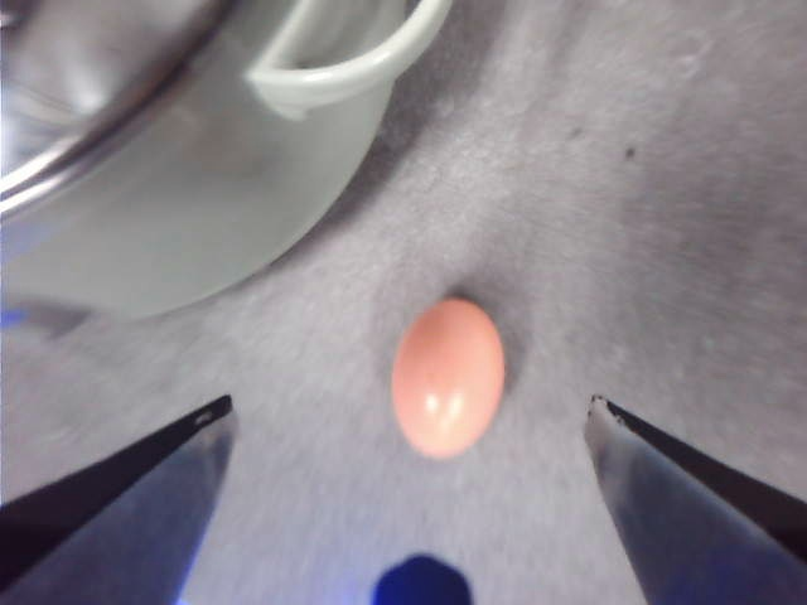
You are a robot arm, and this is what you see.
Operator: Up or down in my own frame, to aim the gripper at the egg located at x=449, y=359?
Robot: down
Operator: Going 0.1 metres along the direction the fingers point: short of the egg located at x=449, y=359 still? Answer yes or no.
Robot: no
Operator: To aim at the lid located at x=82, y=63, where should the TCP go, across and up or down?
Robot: 0.157 metres left, 0.080 metres up
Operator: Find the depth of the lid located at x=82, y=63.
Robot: 0.271 metres
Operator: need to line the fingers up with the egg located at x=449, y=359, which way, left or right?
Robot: right
